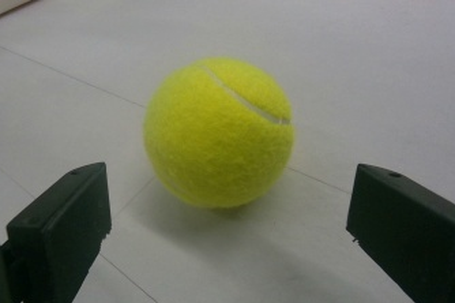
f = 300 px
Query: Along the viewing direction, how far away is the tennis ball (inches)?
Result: 4 in.
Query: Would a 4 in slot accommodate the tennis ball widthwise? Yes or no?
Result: Yes.
